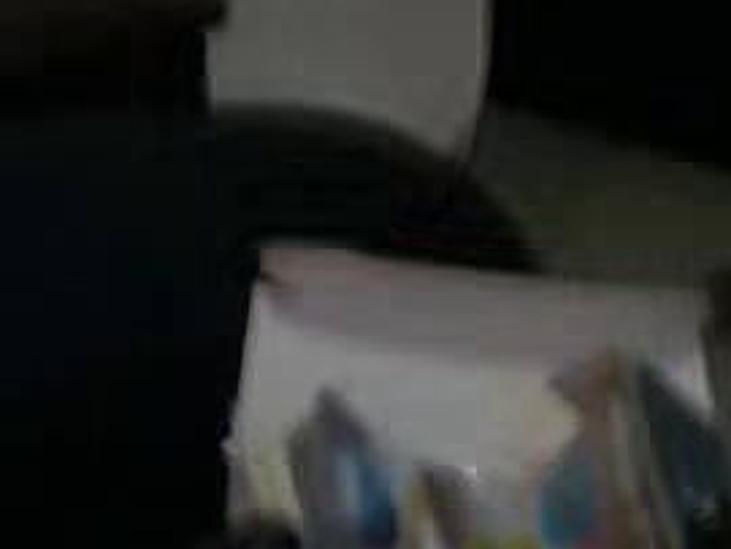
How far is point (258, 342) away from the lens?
13.9 centimetres

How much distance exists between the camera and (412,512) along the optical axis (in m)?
0.119

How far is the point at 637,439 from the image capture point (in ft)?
0.366

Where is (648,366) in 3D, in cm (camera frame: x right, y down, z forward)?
(3.2, 1.1, 12.4)

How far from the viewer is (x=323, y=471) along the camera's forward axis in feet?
0.396

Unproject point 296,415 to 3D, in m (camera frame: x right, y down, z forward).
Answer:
(-0.008, 0.017, 0.128)

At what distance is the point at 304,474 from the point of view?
0.393ft

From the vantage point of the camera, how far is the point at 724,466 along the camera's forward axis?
110mm

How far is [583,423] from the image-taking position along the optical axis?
0.124 meters

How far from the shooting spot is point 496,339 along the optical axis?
0.449 feet

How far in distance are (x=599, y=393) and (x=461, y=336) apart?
2.0 centimetres

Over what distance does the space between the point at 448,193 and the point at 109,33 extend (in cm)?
46.6

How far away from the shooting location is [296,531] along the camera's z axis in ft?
0.356

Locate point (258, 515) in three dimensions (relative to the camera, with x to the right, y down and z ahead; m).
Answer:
(-0.011, 0.025, 0.112)
